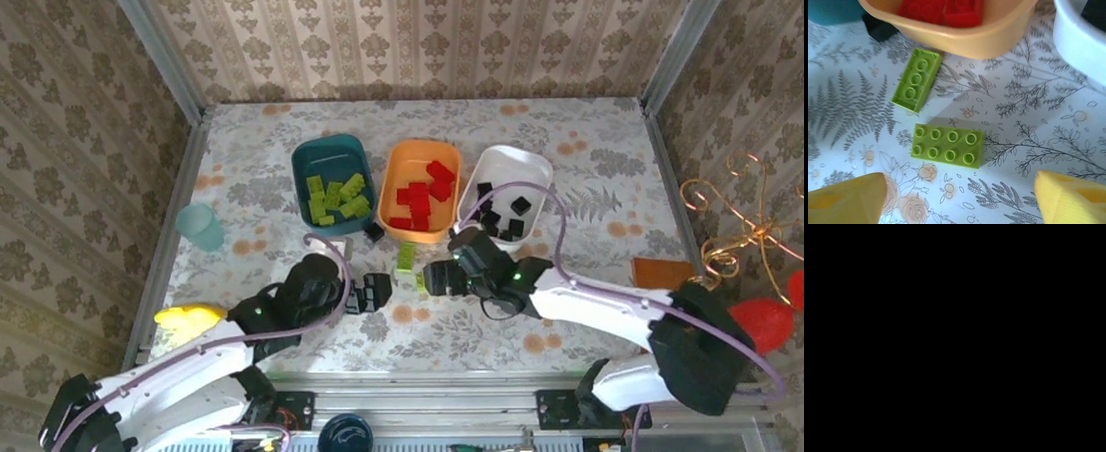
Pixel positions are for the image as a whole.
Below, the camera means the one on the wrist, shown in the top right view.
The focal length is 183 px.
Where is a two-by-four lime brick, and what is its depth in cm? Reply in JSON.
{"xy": [948, 145], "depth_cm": 15.7}
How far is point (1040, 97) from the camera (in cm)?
16.2
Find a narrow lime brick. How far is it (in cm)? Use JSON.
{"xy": [916, 79], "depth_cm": 19.1}
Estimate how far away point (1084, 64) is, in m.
0.135
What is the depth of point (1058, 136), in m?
0.152
